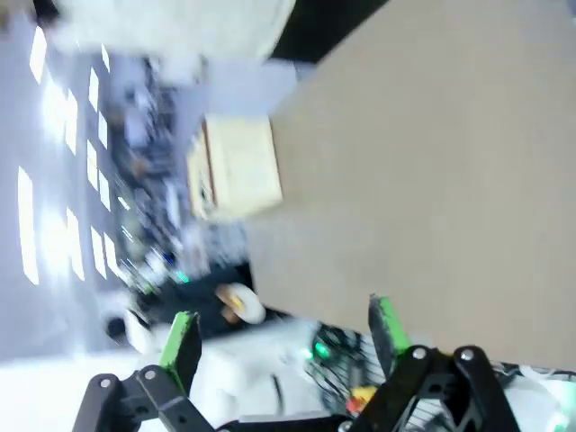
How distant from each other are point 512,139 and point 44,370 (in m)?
2.09

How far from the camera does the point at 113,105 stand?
410.8cm

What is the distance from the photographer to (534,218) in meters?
0.32

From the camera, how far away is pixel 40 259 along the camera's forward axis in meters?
2.55

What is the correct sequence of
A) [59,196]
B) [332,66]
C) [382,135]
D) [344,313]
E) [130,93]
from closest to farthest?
[382,135]
[332,66]
[344,313]
[59,196]
[130,93]

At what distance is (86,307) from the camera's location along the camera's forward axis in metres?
3.05

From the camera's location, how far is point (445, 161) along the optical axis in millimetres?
431

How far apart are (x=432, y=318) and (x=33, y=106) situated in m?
4.16

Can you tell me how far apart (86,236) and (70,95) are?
78.00 inches

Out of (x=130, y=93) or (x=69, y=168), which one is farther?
(x=130, y=93)

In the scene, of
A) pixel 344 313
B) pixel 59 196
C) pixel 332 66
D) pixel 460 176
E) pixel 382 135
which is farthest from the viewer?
pixel 59 196

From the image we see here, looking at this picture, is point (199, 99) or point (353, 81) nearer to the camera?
point (353, 81)

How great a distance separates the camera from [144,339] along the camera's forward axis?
101.0 cm

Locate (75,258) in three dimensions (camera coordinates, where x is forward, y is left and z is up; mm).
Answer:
(3176, 2472, -394)

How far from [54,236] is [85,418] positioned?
377.9 centimetres

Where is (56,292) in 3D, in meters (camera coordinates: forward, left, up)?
(2.634, 2.348, -0.691)

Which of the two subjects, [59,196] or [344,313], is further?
[59,196]

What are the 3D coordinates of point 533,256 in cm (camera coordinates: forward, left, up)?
(32.1, -30.7, -3.9)

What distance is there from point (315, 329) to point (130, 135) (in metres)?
4.38

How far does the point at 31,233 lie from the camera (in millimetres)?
2488

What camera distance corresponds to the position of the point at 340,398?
0.98m

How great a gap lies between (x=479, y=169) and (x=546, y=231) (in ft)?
0.42

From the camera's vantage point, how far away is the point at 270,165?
92.8 cm
